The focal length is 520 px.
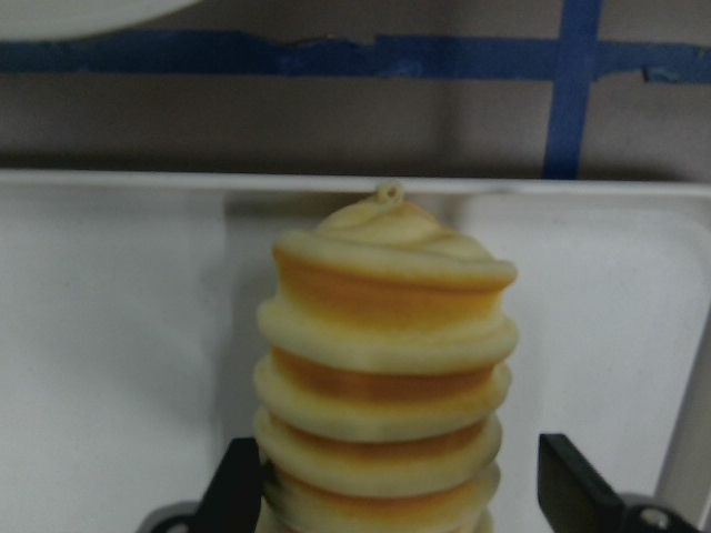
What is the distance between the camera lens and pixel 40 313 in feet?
0.475

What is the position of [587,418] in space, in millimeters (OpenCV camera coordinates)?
(74, 49, 167)

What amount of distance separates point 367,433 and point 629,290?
0.093 metres

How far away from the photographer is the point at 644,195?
14.0cm

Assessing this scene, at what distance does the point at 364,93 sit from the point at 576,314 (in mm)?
89

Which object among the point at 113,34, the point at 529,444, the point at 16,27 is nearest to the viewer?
the point at 16,27

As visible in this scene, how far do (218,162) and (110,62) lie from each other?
0.034 m

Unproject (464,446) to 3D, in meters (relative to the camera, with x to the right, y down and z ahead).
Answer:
(0.025, 0.042, 0.120)

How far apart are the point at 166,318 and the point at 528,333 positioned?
10.6 centimetres

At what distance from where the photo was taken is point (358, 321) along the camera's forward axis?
10.8 cm

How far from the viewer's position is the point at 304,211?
0.139m

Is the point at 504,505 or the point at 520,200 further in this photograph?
the point at 504,505

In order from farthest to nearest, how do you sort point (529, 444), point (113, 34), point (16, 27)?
point (529, 444)
point (113, 34)
point (16, 27)

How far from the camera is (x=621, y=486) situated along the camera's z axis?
0.581 ft

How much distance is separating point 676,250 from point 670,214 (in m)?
0.012

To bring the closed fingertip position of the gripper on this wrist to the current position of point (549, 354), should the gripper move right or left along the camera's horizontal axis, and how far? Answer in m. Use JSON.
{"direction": "right", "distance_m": 0.047}

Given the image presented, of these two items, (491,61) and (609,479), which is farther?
(609,479)

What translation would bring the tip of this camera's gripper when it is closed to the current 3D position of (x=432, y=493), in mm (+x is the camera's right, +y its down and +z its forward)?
(6, -5, -41)

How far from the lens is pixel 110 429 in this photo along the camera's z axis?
159 mm

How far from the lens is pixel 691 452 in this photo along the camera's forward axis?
0.169 meters

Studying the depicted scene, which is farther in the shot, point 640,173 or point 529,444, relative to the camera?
point 529,444

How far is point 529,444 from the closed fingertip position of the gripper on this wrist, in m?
0.045

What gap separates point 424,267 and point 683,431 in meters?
0.125

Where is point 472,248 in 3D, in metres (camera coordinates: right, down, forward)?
(0.026, -0.004, 0.117)

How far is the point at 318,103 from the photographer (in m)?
0.132

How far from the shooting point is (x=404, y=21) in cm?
12.6

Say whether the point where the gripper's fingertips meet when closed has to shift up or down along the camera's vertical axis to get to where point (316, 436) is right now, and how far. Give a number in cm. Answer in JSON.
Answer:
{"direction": "up", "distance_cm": 1.9}
